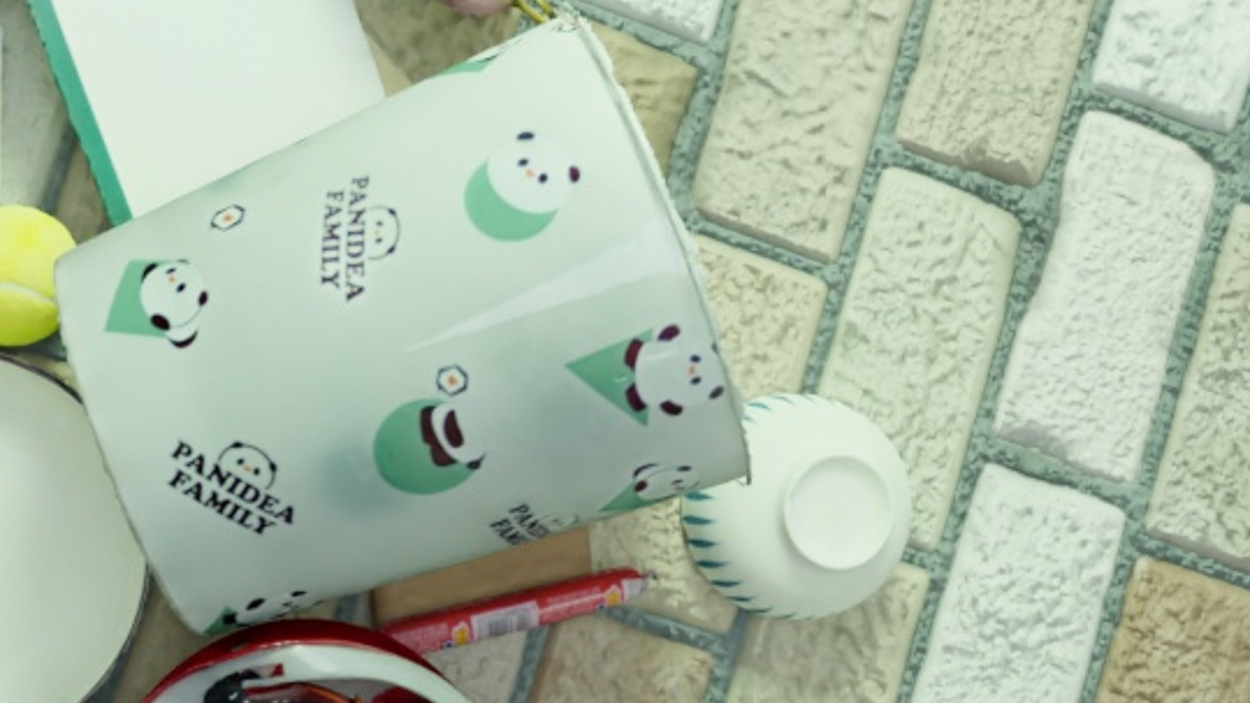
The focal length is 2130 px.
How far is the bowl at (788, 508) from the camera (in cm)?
106.9
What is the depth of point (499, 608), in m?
1.031
